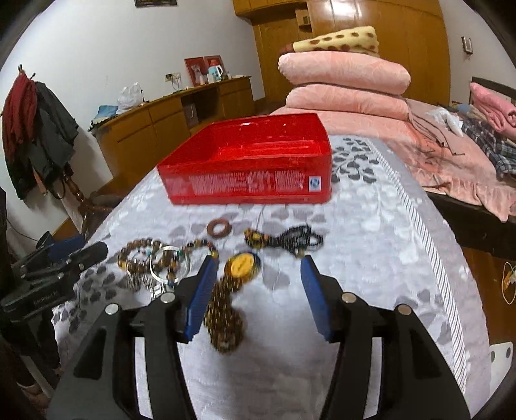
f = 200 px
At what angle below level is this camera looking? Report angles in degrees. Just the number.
38
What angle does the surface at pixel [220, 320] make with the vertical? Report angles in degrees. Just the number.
81
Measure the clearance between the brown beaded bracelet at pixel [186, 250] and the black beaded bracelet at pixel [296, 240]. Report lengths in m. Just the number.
0.032
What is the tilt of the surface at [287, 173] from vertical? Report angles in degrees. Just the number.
0
